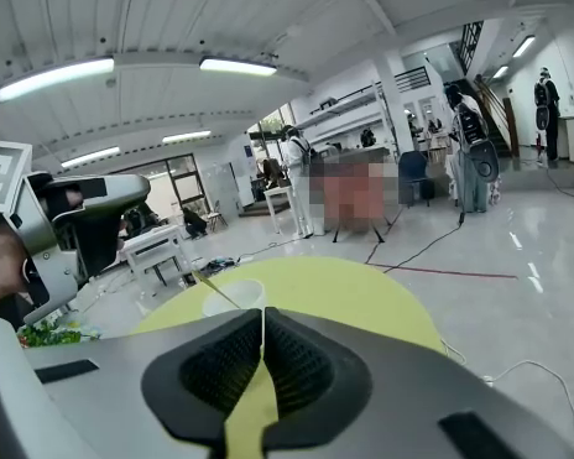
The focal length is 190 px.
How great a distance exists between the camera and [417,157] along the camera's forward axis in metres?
2.655

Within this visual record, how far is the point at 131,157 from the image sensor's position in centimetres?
378.1

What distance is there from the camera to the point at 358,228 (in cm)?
252.1

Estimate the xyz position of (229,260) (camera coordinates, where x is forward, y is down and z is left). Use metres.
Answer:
(2.695, 0.472, 0.850)

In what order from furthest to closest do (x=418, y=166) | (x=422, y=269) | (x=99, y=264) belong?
(x=418, y=166), (x=422, y=269), (x=99, y=264)

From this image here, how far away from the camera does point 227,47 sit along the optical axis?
1.901m

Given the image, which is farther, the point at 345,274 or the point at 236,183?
the point at 236,183

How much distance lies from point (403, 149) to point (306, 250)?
2.509 meters

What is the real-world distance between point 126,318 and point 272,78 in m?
4.858

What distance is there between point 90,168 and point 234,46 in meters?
4.681

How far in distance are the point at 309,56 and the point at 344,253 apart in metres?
3.582

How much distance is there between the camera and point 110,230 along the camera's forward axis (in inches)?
5.97

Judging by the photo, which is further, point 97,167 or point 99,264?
point 97,167

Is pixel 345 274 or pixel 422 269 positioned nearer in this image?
pixel 345 274

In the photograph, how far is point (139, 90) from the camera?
1.958m

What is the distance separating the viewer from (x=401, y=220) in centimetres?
238.6

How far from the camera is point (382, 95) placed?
2.756 meters

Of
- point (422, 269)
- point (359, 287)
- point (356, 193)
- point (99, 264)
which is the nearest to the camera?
point (99, 264)

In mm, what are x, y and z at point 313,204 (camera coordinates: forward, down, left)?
(2536, -333, -365)

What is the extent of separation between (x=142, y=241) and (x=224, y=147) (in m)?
4.278

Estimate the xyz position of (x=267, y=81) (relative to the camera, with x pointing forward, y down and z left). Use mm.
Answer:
(3245, -3111, 327)

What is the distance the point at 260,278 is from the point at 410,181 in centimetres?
316.3

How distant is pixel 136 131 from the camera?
9.235 feet
